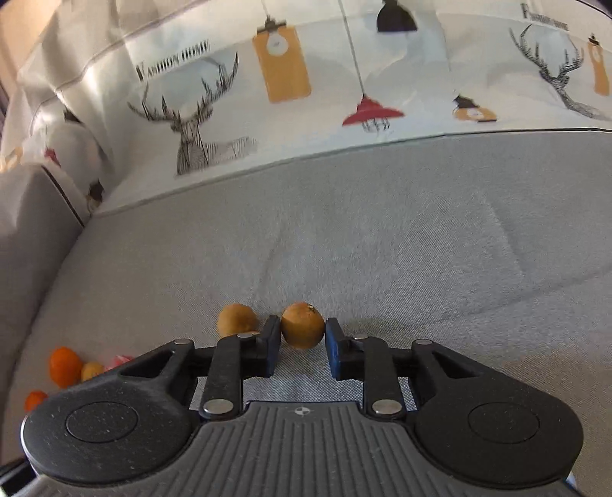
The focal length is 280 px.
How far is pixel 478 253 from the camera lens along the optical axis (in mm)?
184

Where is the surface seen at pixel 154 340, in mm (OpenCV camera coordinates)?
(-122, 70, 208)

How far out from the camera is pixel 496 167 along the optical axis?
229 mm

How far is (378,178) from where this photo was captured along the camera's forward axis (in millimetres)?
259

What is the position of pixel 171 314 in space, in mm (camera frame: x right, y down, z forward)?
(-110, 49, 221)

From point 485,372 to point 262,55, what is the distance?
417 millimetres

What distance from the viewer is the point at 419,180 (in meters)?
0.243

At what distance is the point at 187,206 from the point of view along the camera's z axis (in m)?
0.311

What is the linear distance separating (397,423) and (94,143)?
0.544 meters

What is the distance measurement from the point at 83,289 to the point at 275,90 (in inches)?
14.15

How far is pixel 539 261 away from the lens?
162 millimetres

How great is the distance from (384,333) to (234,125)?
33.9 cm

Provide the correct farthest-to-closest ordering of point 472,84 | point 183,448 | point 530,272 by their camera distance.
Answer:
point 472,84 → point 530,272 → point 183,448

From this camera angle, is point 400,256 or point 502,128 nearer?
point 400,256

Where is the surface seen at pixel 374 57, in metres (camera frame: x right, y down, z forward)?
(0.097, -0.269, 0.312)

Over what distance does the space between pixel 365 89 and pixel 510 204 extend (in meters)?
0.247

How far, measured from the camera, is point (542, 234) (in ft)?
0.570

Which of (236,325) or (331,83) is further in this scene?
(331,83)

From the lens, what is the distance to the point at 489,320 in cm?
15.3

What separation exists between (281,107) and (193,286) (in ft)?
0.887

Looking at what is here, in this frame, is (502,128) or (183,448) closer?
(183,448)

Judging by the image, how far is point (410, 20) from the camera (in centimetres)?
27.1

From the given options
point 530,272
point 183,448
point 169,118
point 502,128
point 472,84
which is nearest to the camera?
point 183,448
